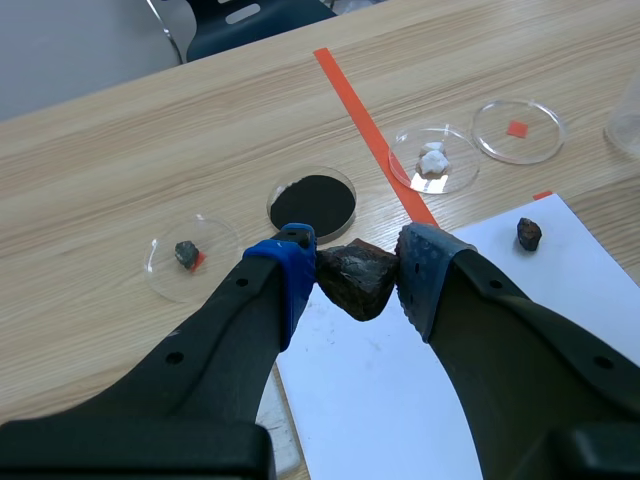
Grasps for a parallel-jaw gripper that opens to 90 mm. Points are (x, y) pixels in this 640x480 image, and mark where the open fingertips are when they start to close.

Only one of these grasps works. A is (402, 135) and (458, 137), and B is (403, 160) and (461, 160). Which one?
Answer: B

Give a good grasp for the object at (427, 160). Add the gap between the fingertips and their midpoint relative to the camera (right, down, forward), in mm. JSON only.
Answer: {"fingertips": [[402, 155], [463, 169]], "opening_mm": 63, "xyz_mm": [111, -86, 399]}

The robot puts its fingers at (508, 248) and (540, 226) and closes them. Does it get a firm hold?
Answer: Yes

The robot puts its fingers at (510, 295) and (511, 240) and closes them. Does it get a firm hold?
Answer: No

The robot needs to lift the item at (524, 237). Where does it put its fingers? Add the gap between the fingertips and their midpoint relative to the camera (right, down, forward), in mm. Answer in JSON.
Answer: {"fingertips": [[523, 212], [528, 263]], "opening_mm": 53, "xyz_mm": [178, -8, 344]}

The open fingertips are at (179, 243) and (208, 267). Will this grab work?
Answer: Yes

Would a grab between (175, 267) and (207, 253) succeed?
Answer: Yes

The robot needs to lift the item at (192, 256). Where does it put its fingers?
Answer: [[172, 272], [209, 245]]

